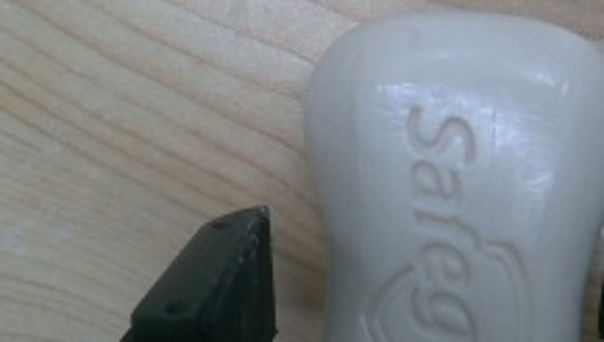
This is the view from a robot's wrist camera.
- How far away does the white soap bar at <471, 304> sit from the point where this was shot, in m?
= 0.067
- Depth estimate for the point at <352, 265>, please. Measure in m.
= 0.073
- which is deeper the point at <224, 18> or the point at <488, 218>
= point at <224, 18>
- does the point at <377, 151> exceed 0.03 m in distance from the camera
= Yes
- Give me the direct distance from the point at <224, 18> to the white soap bar at <471, 304>. Measure in m.
= 0.079
